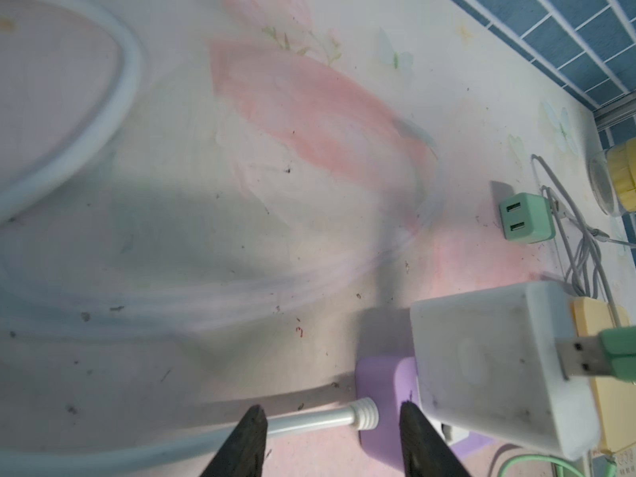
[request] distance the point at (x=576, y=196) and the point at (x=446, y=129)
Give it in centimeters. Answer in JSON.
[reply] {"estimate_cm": 30.8}
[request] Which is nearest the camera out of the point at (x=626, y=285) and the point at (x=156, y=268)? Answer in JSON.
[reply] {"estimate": "point at (x=156, y=268)"}
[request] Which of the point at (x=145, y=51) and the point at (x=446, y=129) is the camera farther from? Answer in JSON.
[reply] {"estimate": "point at (x=446, y=129)"}
